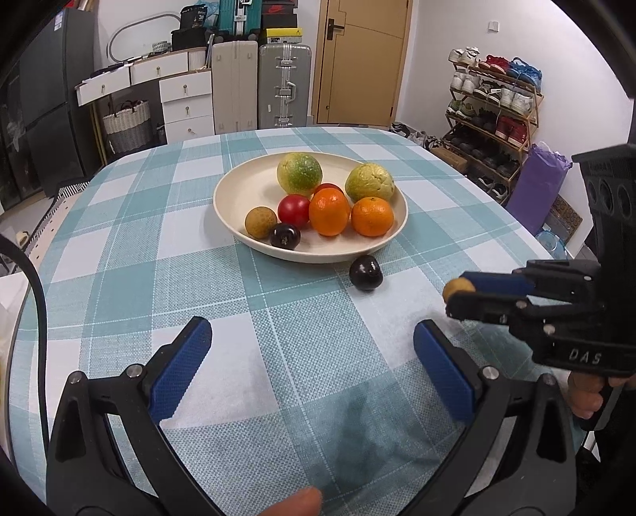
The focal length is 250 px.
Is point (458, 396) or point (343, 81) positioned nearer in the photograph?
point (458, 396)

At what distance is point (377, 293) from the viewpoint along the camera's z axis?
0.606ft

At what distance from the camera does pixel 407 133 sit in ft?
6.49

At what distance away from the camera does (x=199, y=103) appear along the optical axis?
123.6 cm

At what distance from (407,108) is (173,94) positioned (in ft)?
6.99

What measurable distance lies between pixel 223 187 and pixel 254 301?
0.13 m

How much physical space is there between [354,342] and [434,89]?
238.5 centimetres

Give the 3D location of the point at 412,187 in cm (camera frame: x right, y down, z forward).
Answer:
(14.5, -8.8, 32.3)

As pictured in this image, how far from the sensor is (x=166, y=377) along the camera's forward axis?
0.214 feet

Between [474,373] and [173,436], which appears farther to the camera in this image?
[173,436]

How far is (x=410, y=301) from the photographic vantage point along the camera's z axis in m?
0.18

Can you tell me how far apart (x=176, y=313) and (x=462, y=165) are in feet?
5.56

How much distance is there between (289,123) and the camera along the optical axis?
151.9cm

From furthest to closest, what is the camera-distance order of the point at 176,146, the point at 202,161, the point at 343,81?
the point at 343,81
the point at 176,146
the point at 202,161

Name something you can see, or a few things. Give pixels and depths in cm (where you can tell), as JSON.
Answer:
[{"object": "shoe rack", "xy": [493, 106]}, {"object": "plate", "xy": [238, 190], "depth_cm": 25.9}, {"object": "fruit", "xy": [456, 288], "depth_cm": 13.9}]

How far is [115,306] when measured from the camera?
149mm

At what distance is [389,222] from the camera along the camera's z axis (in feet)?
0.69

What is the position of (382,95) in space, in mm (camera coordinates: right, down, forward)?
(716, -1552, 2040)
